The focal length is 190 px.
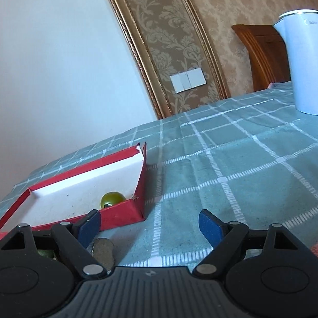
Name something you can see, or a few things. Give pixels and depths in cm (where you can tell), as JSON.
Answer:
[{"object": "green fruit", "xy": [112, 199], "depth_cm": 23.3}, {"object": "white kettle", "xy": [317, 64]}, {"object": "red box", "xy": [123, 217], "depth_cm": 21.7}]

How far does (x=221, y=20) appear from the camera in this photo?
2.867ft

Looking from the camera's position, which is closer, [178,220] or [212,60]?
[178,220]

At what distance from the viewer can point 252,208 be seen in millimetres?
178

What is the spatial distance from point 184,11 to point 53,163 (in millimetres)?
971

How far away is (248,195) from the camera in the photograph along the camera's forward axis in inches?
7.79

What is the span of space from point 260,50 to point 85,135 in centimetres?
108.1

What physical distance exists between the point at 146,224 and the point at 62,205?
0.667 feet

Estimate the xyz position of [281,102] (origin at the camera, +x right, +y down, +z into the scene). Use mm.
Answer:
(342, -160, 444)

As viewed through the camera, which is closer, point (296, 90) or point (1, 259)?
point (1, 259)

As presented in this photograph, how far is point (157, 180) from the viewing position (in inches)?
11.88

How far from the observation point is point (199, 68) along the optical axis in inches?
34.85

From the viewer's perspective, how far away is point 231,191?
0.21m

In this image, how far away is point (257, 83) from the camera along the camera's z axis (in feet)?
3.15

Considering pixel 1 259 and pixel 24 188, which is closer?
pixel 1 259

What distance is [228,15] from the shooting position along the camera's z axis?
2.867 feet

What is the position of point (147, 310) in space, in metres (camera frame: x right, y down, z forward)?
(-0.003, 0.038, 0.038)

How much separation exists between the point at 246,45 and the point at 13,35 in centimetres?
129.6
